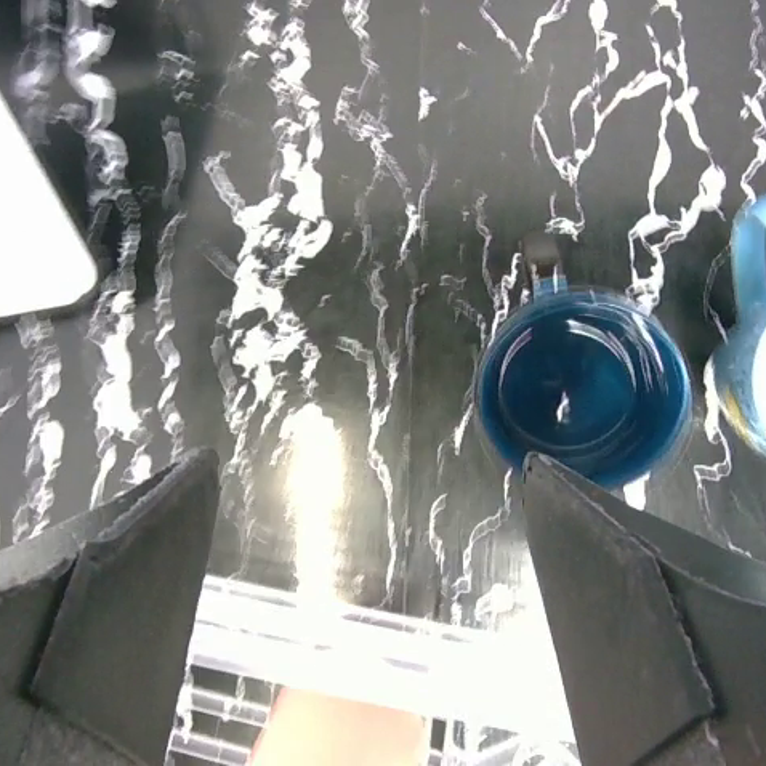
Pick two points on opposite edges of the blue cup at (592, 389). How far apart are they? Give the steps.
Physical size ≈ 8.7 cm
Edge pixels: (484, 354), (689, 421)
Size in pixels = √((689 − 484)² + (421 − 354)²) = 216 px
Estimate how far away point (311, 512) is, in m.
0.381
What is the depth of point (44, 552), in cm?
8.8
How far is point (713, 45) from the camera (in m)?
0.320
